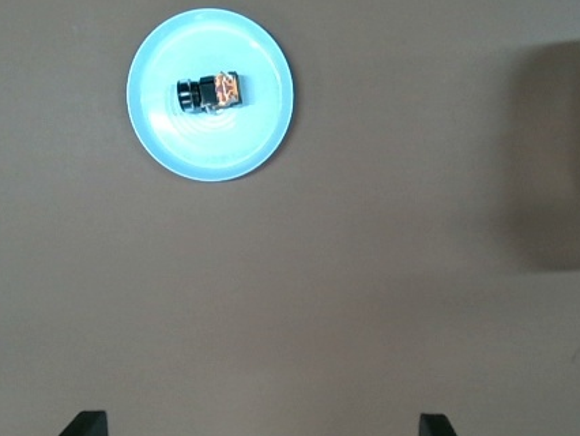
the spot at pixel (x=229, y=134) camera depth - 60.4 centimetres.
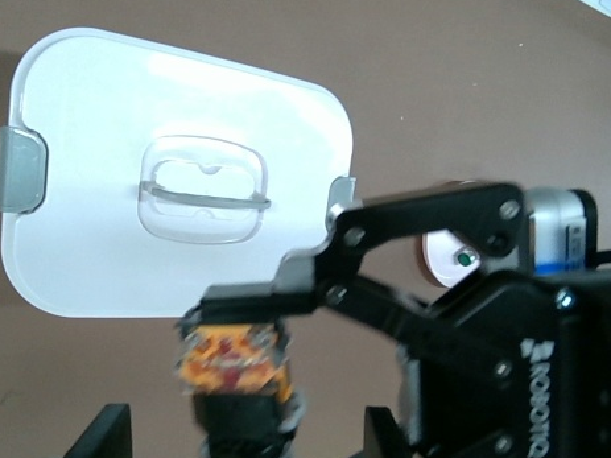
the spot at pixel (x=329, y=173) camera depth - 53.7 centimetres.
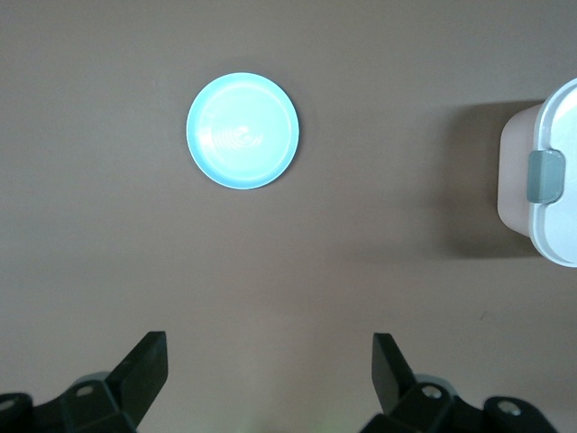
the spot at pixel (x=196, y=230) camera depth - 61.8 centimetres.
